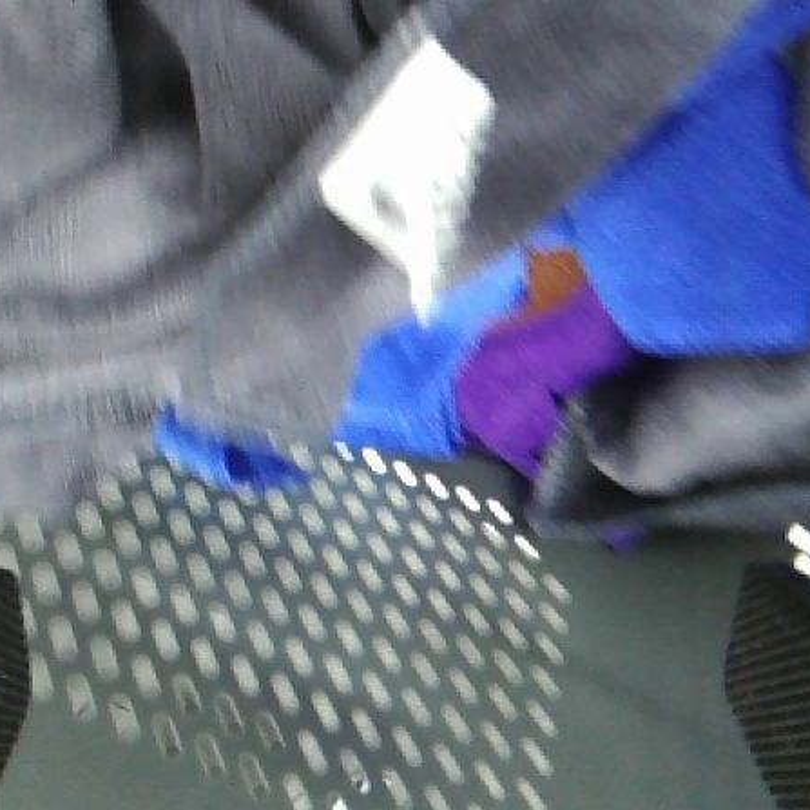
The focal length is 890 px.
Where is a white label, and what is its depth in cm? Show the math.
Pixel: (410, 153)
Opposite edges: (371, 245), (488, 94)
Span in pixels = sqrt((488 - 371)^2 + (245 - 94)^2) = 191 px
Real span ≈ 2.6 cm
Distance from the camera = focal length * real span / span in pixels = 890 * 2.6 / 191 = 12.1 cm
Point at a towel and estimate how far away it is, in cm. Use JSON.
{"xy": [77, 238], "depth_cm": 17.1}
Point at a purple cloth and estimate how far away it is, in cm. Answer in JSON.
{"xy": [537, 372], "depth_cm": 25.2}
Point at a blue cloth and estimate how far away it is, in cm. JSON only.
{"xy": [709, 218], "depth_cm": 17.3}
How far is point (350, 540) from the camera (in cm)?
25.0
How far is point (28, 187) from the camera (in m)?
0.167
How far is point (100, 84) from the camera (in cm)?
15.0
